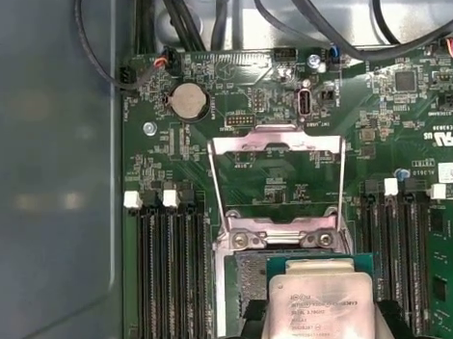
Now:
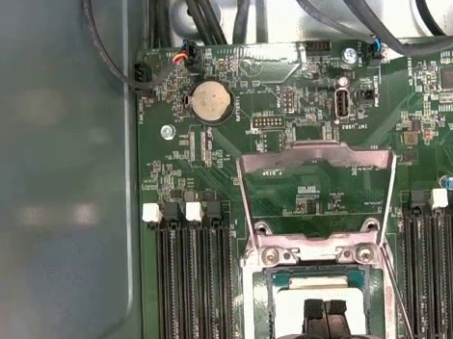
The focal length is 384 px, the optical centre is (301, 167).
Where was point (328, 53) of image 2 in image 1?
[294, 59]
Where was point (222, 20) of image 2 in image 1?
[201, 30]
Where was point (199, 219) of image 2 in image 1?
[175, 205]
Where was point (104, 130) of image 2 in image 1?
[91, 124]
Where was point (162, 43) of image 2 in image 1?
[147, 50]
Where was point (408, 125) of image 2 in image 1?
[366, 123]
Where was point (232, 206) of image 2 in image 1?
[207, 196]
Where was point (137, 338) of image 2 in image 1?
[117, 316]
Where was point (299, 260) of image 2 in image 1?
[266, 244]
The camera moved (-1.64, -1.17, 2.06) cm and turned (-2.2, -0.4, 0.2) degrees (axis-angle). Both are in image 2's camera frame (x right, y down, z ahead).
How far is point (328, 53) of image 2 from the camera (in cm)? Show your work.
Match in image 1: (294, 59)
Lens distortion: small
With the camera's turn undone = (294, 59) rotated by (2.2, 0.4, -0.2) degrees = (296, 43)
Shift in x = 296 − 328 = -32 px
Pixels from centre = 296 − 301 = -5 px
Depth = (focal length × move right − pixels from centre × move ahead) / shift = (384 × (-1.64) − (-5) × 2.06) / (-32) = (-629.76 − (-10.3)) / (-32) = -619.46 / (-32) = 19.4 cm
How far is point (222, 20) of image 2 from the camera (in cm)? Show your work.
Match in image 1: (201, 30)
Lens distortion: small
With the camera's turn undone = (201, 30) rotated by (2.2, 0.4, -0.2) degrees = (202, 14)
Shift in x = 202 − 222 = -20 px
Pixels from centre = 202 − 301 = -99 px
Depth = (focal length × move right − pixels from centre × move ahead) / shift = (384 × (-1.64) − (-99) × 2.06) / (-20) = (-629.76 − (-203.94)) / (-20) = -425.82 / (-20) = 21.3 cm
